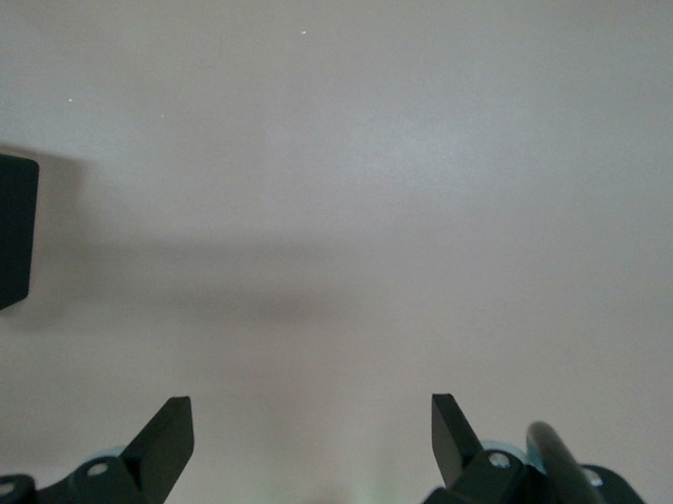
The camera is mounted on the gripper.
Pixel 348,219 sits 62.3 cm from the camera.
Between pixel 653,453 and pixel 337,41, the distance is 83.0 cm.
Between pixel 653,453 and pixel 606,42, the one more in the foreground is pixel 606,42.
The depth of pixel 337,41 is 58.4 cm.
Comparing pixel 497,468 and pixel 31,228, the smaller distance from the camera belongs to pixel 497,468.
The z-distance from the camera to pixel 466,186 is 61.1 cm.
